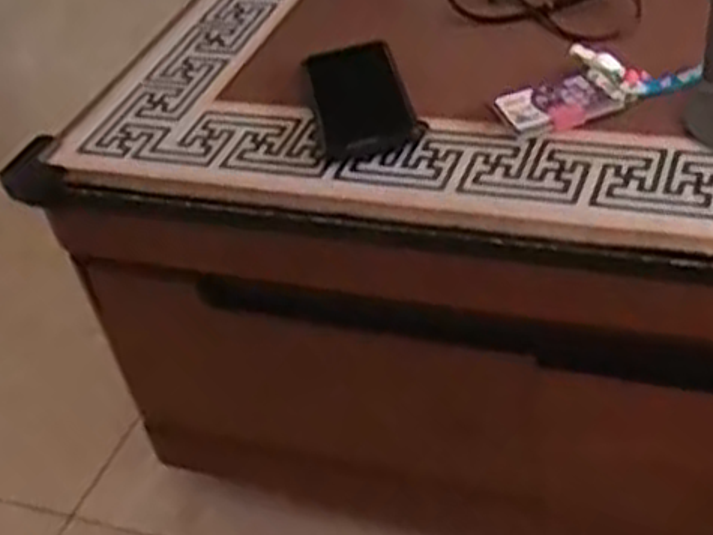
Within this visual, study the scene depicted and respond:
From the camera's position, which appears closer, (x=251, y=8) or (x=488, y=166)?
(x=488, y=166)

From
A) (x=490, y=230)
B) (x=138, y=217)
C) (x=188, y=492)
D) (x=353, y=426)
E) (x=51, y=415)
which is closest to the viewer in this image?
(x=490, y=230)

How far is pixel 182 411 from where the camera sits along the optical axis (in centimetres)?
104.6

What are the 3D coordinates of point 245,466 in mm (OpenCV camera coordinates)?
(-114, 204, 1084)

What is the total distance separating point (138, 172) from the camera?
2.802ft

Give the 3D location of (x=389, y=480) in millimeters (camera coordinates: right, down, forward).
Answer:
(32, 208, 1026)

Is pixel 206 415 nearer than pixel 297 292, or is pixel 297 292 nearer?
pixel 297 292

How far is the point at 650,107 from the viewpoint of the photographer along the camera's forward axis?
0.79 meters

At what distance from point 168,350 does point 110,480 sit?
0.24m

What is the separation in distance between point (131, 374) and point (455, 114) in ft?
1.32

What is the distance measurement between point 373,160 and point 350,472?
37.5 centimetres

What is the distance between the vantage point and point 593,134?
0.77 metres

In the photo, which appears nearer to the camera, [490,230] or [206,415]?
[490,230]

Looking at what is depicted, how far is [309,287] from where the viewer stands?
838mm

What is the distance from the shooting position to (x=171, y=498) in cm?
113.3

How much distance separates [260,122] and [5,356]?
65.3cm

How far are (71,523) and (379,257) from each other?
544mm

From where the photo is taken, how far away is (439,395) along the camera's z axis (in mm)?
900

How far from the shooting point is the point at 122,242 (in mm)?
862

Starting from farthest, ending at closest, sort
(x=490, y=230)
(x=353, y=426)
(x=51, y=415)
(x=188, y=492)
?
(x=51, y=415)
(x=188, y=492)
(x=353, y=426)
(x=490, y=230)

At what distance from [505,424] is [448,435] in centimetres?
7.7

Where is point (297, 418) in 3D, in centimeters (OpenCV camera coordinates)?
(-5.6, 14.5, 101.5)

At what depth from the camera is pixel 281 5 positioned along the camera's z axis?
1.04 meters
